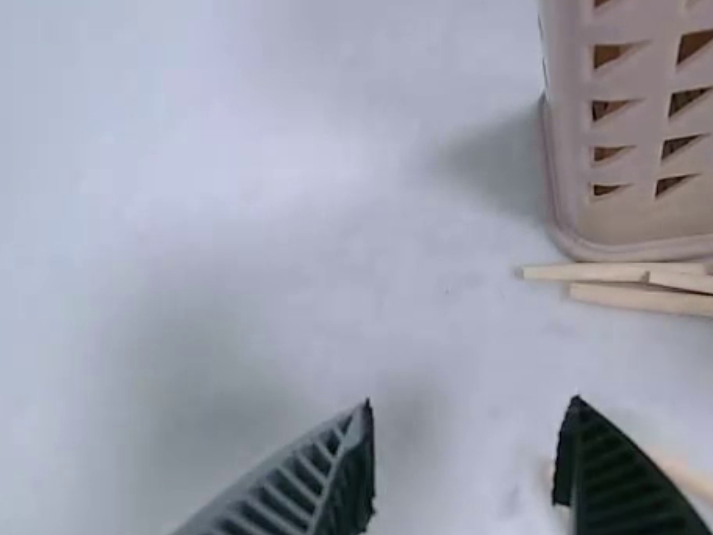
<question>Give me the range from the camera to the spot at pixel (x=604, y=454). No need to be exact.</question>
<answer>roughly 11cm</answer>
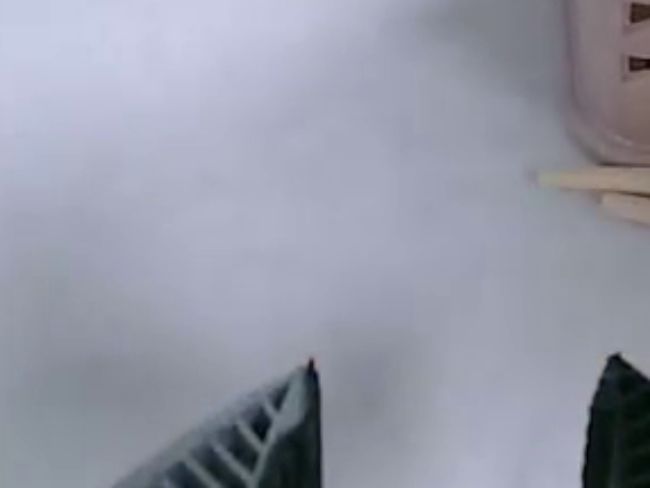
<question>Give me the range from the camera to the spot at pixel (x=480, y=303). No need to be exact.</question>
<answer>roughly 20cm</answer>
